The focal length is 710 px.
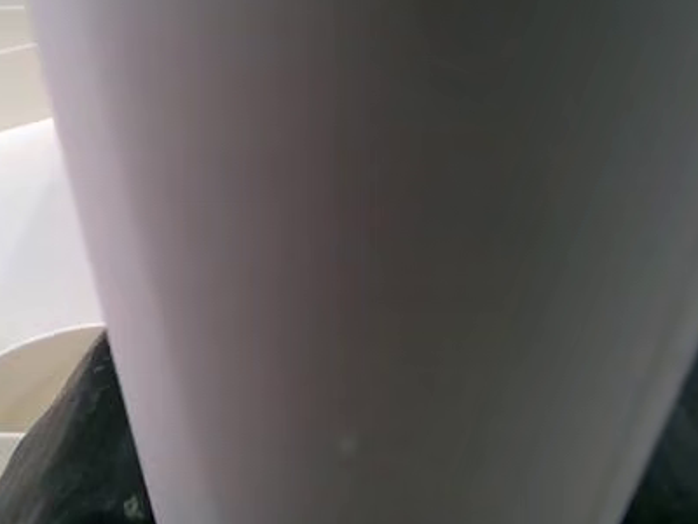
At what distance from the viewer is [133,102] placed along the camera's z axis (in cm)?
4.7

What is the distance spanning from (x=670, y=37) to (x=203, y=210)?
0.112ft

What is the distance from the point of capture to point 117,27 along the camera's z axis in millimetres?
45

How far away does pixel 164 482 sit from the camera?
61 millimetres

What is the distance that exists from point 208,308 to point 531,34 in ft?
0.097

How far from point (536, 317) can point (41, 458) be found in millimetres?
44

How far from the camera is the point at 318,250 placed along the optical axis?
0.049m

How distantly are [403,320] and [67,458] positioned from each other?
3.3 cm

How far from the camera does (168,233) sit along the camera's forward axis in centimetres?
5.1

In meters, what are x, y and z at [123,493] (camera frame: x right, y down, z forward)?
(-0.019, 0.020, 0.060)

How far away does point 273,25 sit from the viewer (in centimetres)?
4.2

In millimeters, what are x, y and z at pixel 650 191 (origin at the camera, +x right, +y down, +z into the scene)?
(24, -6, 59)

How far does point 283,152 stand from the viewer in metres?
0.046

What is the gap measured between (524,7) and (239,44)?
0.057ft

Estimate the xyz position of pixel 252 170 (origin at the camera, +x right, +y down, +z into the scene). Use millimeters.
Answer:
(-7, -6, 47)

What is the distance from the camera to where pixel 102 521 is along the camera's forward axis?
0.058 metres

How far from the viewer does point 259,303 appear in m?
0.052
